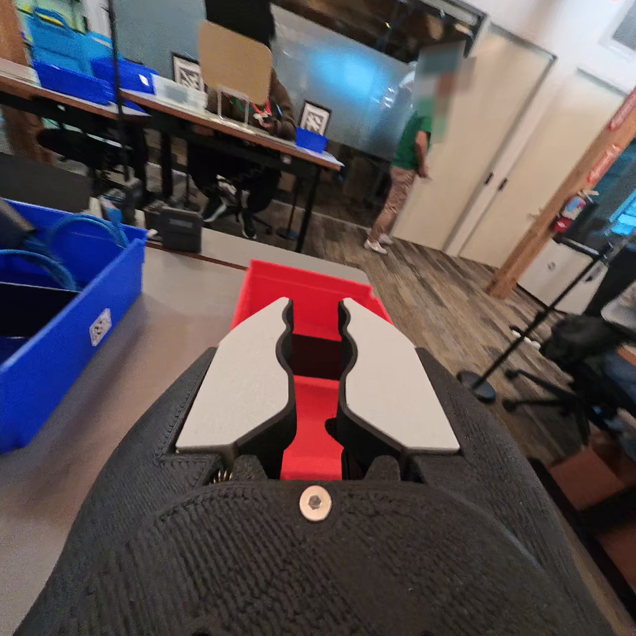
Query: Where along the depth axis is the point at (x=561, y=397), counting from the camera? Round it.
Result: The depth is 162 centimeters.
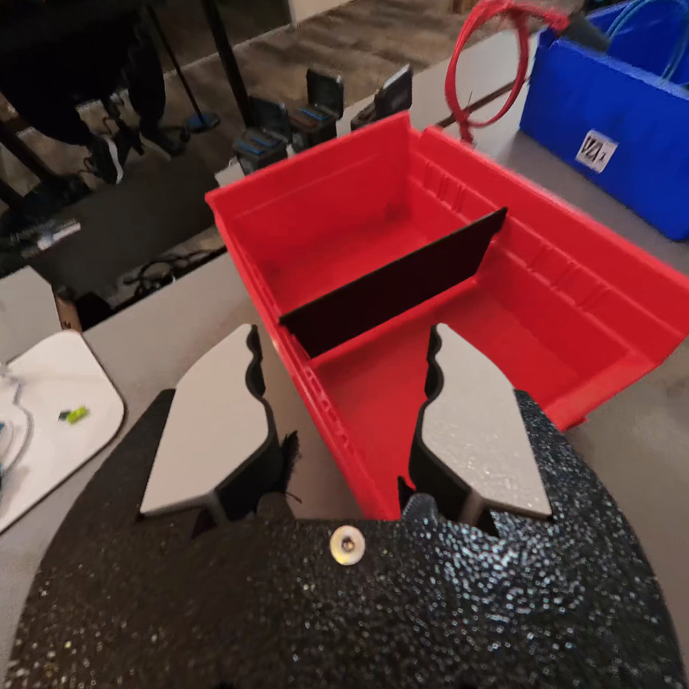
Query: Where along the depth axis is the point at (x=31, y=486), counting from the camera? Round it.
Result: The depth is 24 centimeters.
